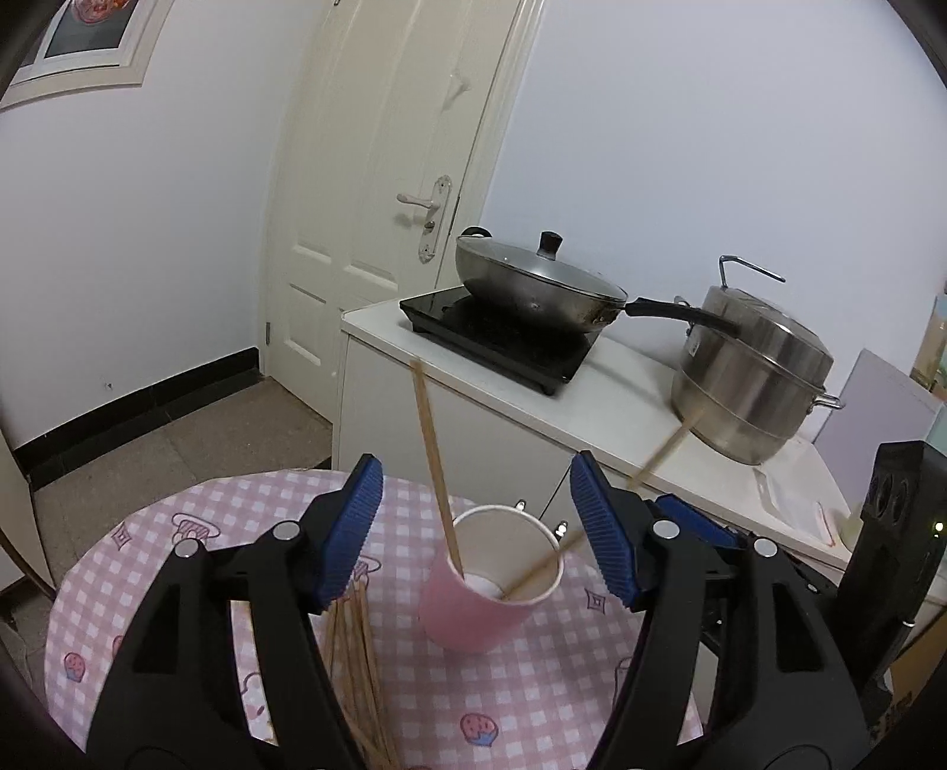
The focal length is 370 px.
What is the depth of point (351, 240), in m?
1.12
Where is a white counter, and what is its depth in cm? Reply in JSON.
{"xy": [621, 403], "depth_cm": 54.6}
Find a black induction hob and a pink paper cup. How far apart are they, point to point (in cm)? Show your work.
Black induction hob: at (503, 337), depth ≈ 54.5 cm
Pink paper cup: at (473, 616), depth ≈ 18.7 cm
Gap across the image ≈ 19.9 cm
Depth gap = 54.5 − 18.7 = 35.8 cm
Total distance = √(gap across the image² + depth gap²) = √(19.9² + 35.8²) = 41.0 cm
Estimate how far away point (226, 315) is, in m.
1.33
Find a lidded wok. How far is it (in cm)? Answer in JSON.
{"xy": [532, 284], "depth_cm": 50.6}
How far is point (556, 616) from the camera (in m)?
0.27
